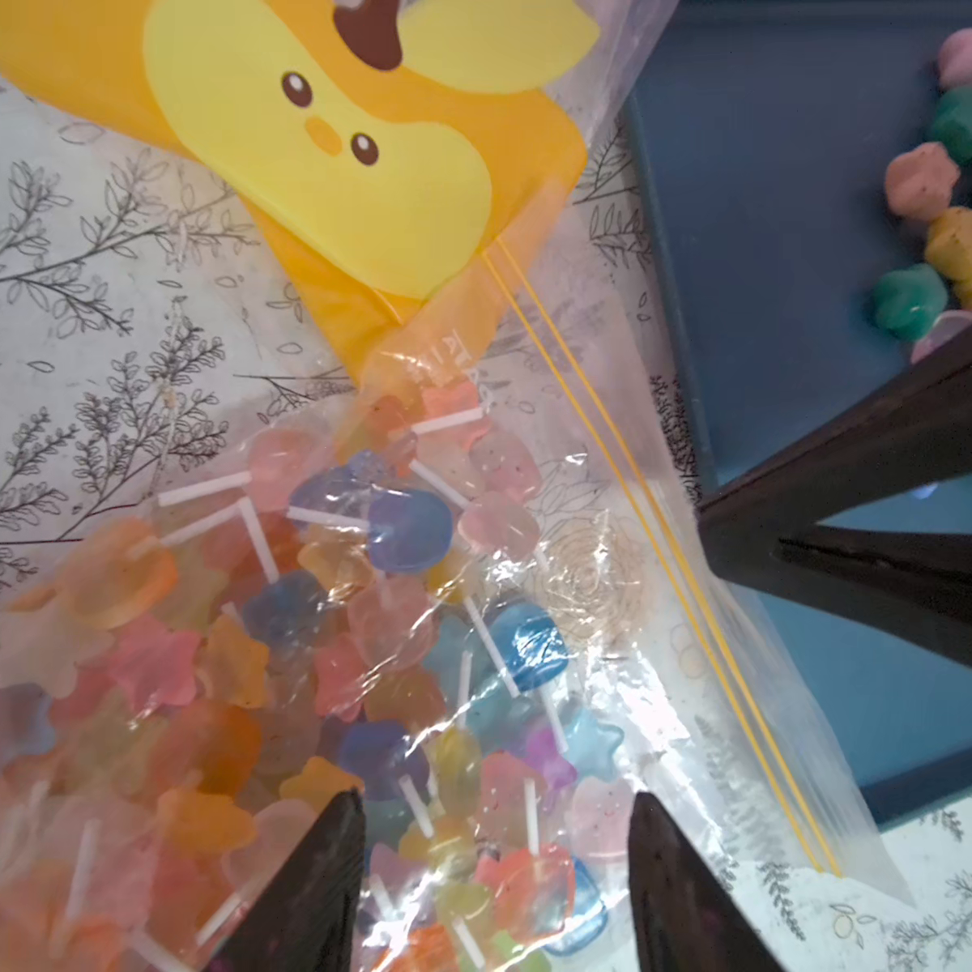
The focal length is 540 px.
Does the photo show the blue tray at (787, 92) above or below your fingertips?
Above.
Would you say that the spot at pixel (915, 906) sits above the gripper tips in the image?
No.
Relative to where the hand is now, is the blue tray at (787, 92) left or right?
Right!
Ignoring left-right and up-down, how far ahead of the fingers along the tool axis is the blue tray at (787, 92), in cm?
About 16.9 cm.
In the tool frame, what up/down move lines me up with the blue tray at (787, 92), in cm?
Up: 12.2 cm.
